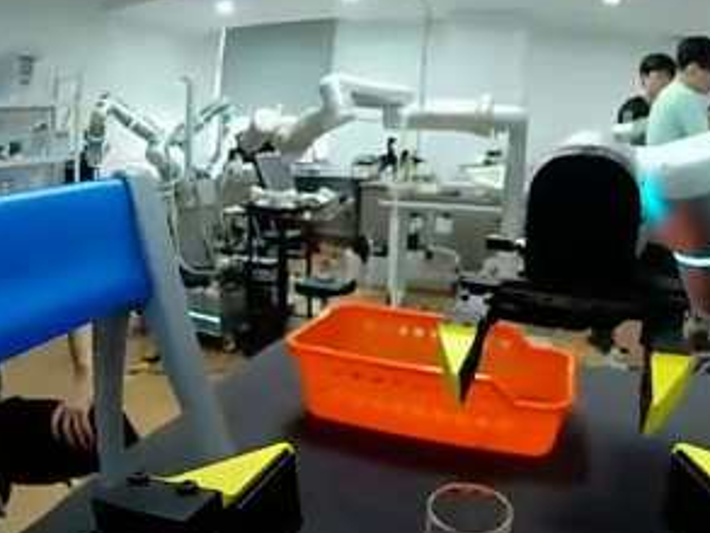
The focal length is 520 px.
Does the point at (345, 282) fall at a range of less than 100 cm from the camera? no
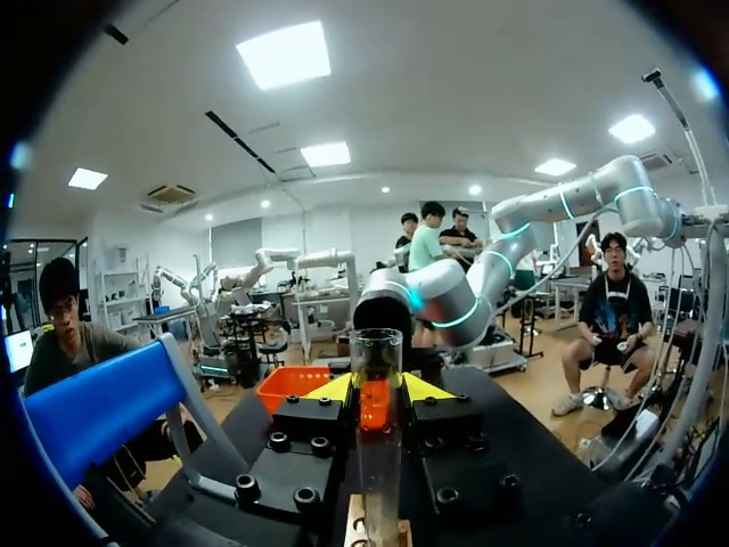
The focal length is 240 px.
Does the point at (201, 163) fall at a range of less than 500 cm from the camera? yes
